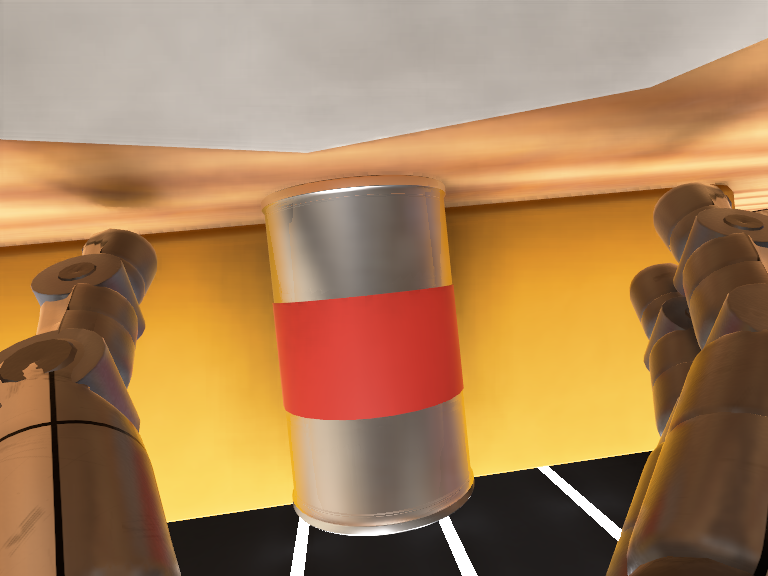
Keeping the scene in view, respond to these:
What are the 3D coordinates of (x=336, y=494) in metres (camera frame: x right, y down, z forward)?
(-0.014, 0.059, 0.133)

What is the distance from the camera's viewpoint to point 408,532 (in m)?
4.163

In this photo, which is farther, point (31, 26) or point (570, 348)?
point (570, 348)

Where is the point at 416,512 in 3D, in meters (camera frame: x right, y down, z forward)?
(0.009, 0.064, 0.132)

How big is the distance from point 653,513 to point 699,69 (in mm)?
70

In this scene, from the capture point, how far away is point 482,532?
159.16 inches

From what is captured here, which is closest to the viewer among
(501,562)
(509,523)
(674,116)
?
(674,116)

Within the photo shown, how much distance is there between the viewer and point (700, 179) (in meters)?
0.202

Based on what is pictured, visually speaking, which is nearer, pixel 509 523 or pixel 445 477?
pixel 445 477

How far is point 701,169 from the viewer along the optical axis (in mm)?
176

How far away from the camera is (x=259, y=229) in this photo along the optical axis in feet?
0.642

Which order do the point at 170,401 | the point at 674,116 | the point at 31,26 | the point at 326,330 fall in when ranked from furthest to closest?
1. the point at 170,401
2. the point at 326,330
3. the point at 674,116
4. the point at 31,26

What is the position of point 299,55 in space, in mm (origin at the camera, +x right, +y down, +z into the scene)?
(-4, -11, 22)

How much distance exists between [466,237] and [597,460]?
5.900 meters

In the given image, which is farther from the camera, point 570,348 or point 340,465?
point 570,348

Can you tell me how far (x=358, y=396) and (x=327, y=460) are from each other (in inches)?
0.85

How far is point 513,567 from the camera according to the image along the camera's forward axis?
11.583 ft

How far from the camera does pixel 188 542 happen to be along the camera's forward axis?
4.378 meters

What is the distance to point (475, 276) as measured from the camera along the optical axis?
20.4 cm

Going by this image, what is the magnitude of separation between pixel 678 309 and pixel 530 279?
3.89 inches

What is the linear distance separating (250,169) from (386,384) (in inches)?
2.62

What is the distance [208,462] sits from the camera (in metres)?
0.193

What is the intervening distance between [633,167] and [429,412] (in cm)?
10.7
